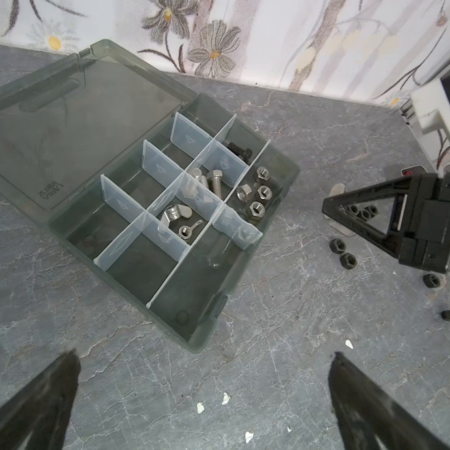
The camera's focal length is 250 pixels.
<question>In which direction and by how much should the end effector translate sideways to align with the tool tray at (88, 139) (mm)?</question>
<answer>159 millimeters to the left</answer>
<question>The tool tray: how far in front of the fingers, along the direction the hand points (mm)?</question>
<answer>approximately 310 millimeters</answer>
